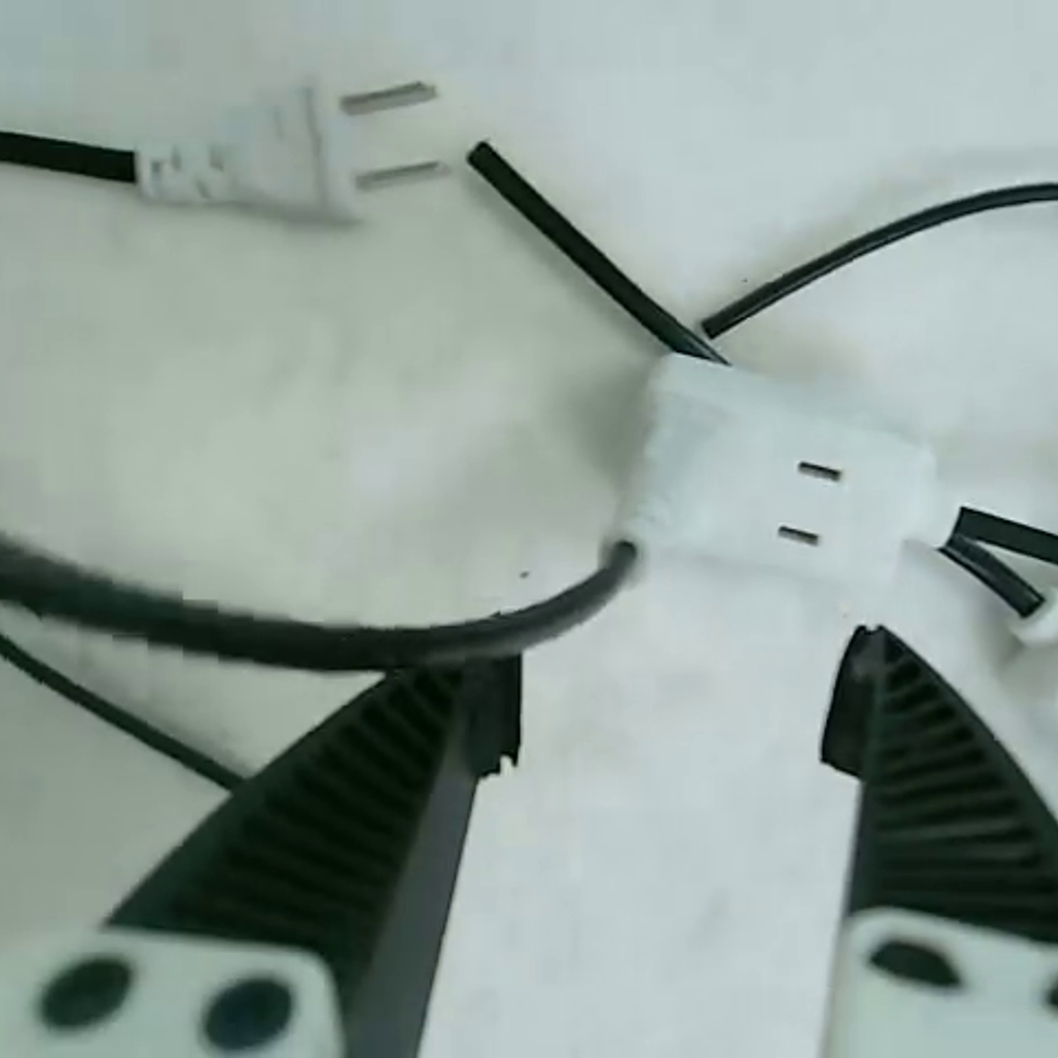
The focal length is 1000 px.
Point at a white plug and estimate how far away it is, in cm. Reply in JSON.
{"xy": [285, 155], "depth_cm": 18.0}
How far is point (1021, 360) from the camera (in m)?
0.191
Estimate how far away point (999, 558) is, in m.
0.194
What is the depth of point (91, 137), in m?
0.179
